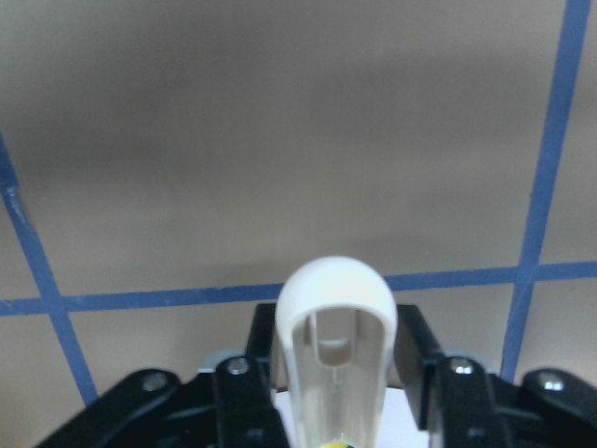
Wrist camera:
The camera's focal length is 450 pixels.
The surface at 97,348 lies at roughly 24 cm from the camera.
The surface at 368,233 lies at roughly 21 cm from the camera.
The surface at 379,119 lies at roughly 19 cm from the camera.
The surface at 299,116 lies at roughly 19 cm from the camera.
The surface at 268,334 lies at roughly 13 cm from the camera.
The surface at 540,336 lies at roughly 24 cm from the camera.
